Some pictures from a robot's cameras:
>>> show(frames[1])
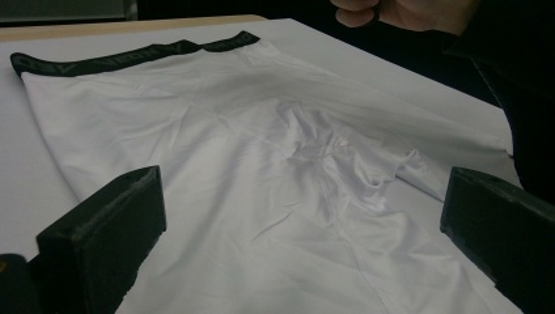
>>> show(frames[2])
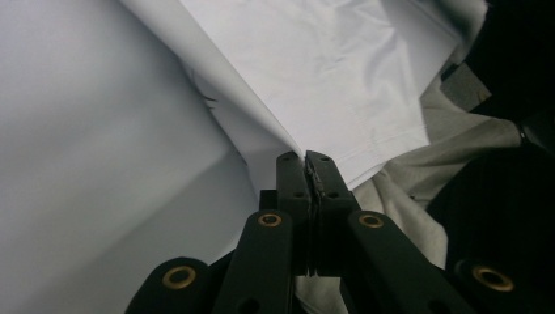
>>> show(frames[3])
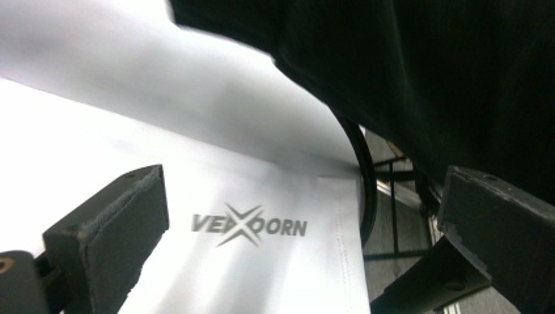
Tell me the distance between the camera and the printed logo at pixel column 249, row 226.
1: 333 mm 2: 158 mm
2

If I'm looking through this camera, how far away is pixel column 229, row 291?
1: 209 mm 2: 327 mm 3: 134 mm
3

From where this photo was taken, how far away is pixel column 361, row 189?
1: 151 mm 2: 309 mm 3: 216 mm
3

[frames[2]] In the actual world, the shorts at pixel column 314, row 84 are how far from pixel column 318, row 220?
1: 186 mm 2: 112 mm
2

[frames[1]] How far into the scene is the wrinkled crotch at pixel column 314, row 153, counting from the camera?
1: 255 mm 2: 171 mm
1

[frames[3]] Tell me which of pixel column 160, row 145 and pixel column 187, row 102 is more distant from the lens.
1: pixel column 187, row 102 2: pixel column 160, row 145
1

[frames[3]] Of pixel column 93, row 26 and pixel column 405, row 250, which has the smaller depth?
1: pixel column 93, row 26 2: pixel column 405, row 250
1

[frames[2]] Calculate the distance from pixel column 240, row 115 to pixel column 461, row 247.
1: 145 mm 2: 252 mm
2

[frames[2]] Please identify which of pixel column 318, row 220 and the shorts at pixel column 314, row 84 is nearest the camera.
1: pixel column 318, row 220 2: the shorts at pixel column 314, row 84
1

